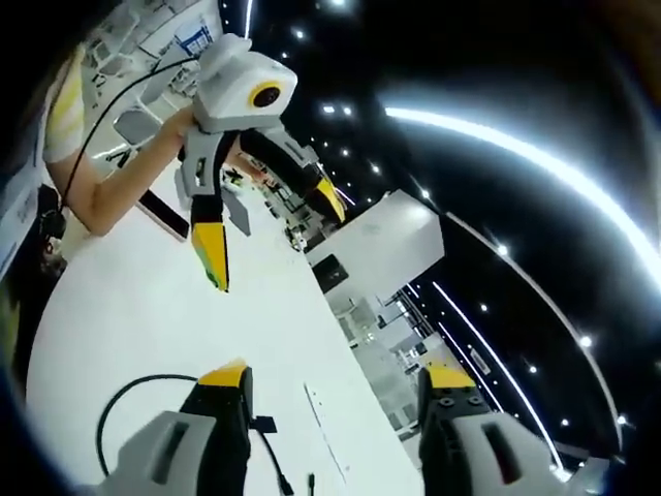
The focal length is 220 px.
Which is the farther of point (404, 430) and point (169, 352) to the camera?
point (404, 430)

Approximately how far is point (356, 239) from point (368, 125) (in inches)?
86.09

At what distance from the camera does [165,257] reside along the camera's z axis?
34.7 cm

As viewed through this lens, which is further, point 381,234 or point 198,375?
point 381,234

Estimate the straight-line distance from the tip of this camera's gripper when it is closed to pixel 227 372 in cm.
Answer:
7.4

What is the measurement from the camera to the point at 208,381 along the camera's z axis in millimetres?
77

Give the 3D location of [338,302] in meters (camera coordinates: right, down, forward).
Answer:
(0.080, 0.575, 3.115)

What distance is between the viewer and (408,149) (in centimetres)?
304.2

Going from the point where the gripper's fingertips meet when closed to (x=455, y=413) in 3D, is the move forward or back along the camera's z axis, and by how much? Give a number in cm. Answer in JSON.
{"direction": "back", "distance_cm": 7.2}

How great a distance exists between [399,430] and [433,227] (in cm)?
289.5

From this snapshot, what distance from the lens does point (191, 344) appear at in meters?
0.292

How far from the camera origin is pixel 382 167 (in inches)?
157.59

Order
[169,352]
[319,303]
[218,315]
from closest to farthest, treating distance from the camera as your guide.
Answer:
[169,352] → [218,315] → [319,303]

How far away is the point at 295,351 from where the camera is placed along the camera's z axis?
2.012ft

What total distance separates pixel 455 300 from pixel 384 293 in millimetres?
2295

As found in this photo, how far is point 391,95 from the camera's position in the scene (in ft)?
8.012

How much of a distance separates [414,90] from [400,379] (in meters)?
3.172

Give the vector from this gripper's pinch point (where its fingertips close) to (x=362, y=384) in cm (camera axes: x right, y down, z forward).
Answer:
(12.6, 52.0, 77.6)

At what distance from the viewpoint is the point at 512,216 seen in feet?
6.664

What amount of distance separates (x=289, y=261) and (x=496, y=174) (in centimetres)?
255.7

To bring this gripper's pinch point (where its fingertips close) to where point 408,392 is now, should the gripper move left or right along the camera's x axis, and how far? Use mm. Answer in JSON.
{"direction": "right", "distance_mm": 386}

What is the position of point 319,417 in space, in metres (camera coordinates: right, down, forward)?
(-0.034, 0.399, 0.455)

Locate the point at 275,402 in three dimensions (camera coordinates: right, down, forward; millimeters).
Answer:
(-120, 291, 374)

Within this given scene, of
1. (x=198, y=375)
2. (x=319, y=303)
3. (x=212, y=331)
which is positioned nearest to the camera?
(x=198, y=375)

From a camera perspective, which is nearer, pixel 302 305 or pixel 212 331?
pixel 212 331

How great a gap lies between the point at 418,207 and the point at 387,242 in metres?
0.823

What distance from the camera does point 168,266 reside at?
34.5 centimetres
